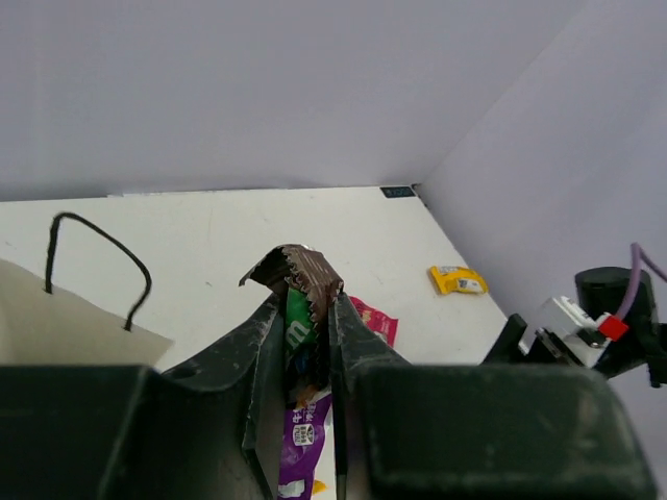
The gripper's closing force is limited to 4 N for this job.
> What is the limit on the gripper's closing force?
The closing force is limited to 4 N.
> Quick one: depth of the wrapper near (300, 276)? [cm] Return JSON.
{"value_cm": 12.3}
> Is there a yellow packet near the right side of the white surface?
Yes, a yellow packet is lying there.
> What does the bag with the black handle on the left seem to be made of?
It seems to be made of paper.
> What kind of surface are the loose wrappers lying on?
A plain white tabletop
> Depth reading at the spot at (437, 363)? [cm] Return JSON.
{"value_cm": 70.0}
